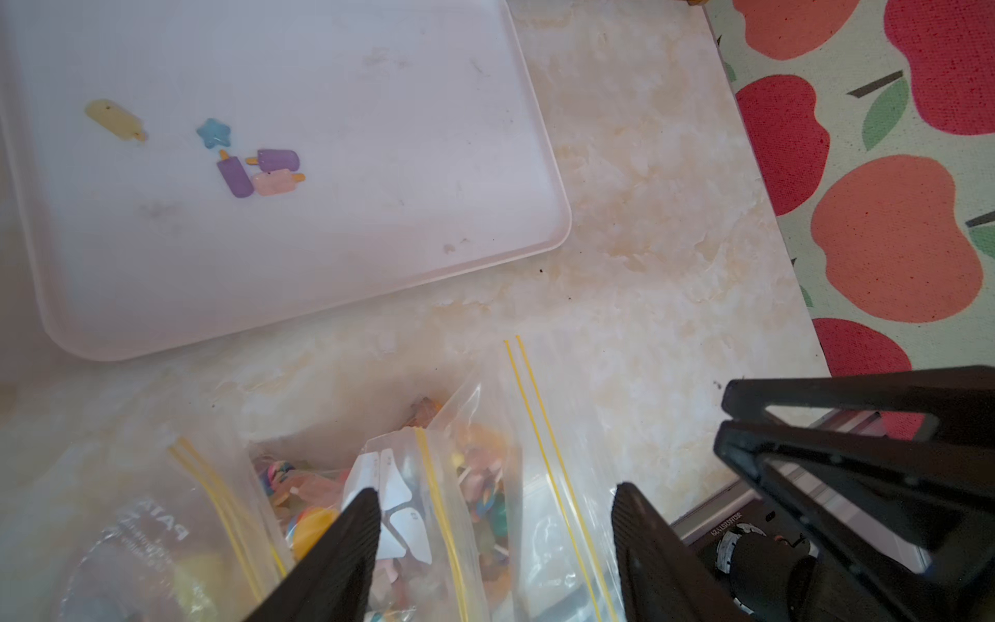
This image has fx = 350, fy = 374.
Measured left/right from the fingertips, the ziploc bag near (x=409, y=553) sits 42 millimetres left.
Measured left/right from the fingertips, the white tray near (x=388, y=87) sits 90 millimetres left.
Measured left/right from the fingertips, the zip strip near (x=506, y=340) sits 13 millimetres right.
Measured left/right from the fingertips, the blue star near (x=215, y=132) sits 204 millimetres left.
The fingertips would come level with the blue star near (x=215, y=132) after a forward move of 222 millimetres.
Counting only the direction the gripper points, the zip strip near (x=506, y=340) is ahead of the jaw tips by 200 millimetres.
